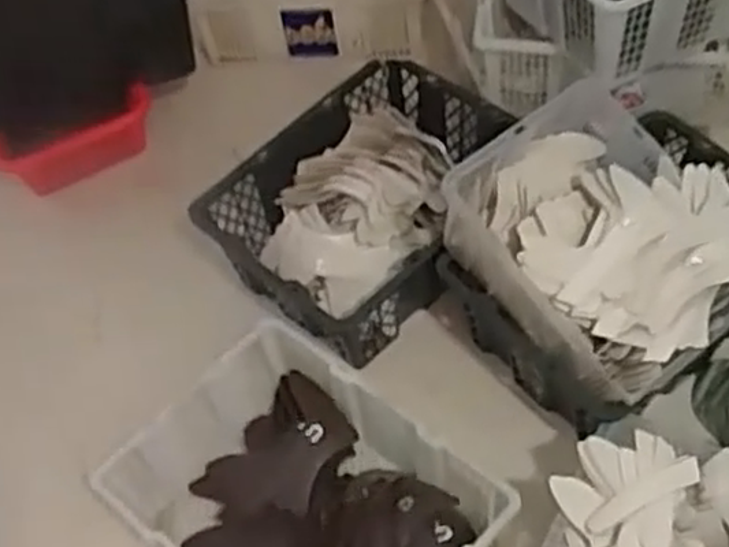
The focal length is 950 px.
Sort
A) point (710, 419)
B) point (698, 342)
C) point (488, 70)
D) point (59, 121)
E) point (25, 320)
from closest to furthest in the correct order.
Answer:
1. point (698, 342)
2. point (710, 419)
3. point (488, 70)
4. point (59, 121)
5. point (25, 320)

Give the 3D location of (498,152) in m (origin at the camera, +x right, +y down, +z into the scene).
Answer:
(0.176, -0.157, 1.240)

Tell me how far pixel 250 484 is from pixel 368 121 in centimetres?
68.9

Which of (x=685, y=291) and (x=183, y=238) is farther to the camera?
(x=183, y=238)

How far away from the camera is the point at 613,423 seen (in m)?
1.222

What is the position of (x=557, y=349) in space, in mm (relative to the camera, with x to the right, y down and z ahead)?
(255, 100, 1234)

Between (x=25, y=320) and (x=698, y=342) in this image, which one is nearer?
(x=698, y=342)

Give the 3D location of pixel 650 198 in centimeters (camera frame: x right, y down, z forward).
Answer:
(37.7, -9.8, 123.6)

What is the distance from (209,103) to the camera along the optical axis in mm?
2112

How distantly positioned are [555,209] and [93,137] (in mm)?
921

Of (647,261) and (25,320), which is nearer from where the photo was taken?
(647,261)

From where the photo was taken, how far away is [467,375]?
1505mm

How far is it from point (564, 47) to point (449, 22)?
0.402m

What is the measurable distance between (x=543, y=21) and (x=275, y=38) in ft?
2.236

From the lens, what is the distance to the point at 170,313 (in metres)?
1.986

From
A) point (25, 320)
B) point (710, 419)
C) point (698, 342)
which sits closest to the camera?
point (698, 342)

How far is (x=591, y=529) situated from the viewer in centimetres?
112.2

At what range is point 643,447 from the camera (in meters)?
1.189

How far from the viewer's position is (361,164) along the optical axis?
64.85 inches

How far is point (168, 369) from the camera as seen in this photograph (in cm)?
197.0

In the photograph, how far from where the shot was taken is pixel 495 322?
54.92 inches

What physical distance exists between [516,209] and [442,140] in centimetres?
38.2

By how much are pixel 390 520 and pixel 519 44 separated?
0.758 m
